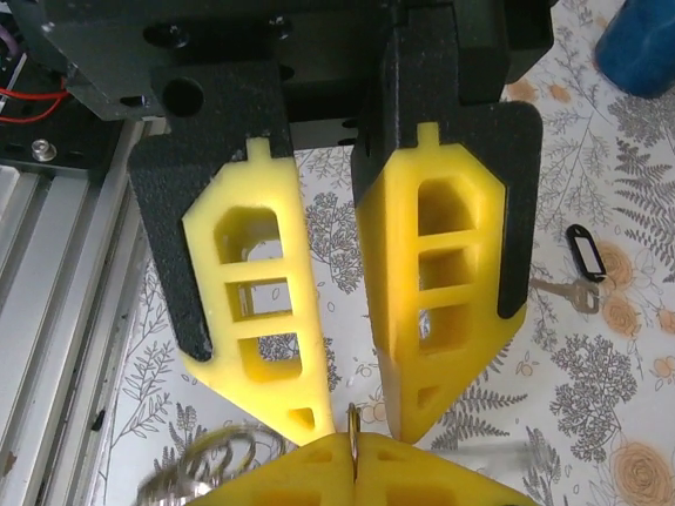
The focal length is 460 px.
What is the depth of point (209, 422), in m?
0.24
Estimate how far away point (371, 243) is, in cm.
10.9
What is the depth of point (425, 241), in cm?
8.5
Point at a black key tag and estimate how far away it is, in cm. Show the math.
Position in the image: (581, 241)
Opposite edges: (573, 224), (597, 282)
Apparent size = sqrt((597 - 573)**2 + (282 - 224)**2) = 63 px
Actual size ~ 4.7 cm
Distance from the camera = focal length * actual size / apparent size = 460 * 4.7 / 63 = 34.3 cm
